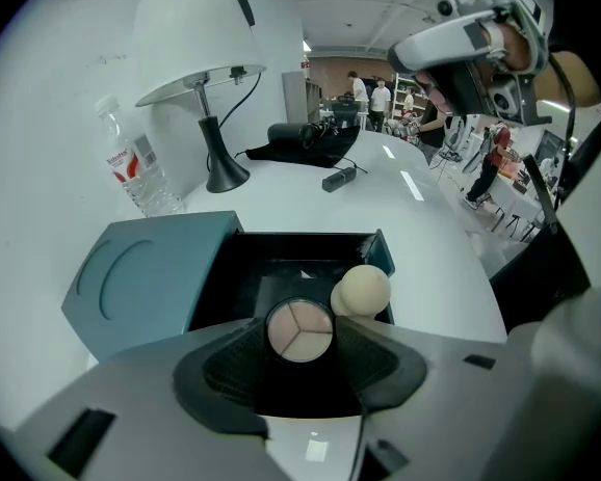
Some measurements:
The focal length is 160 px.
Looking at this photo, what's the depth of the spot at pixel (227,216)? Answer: 12.5 cm.
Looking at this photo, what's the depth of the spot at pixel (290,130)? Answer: 34.9 cm.
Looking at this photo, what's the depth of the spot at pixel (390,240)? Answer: 18.4 cm.
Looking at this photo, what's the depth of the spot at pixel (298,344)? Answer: 8.1 cm.
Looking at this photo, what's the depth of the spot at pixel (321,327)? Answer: 8.6 cm.
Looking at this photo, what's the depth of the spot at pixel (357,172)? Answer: 30.0 cm.
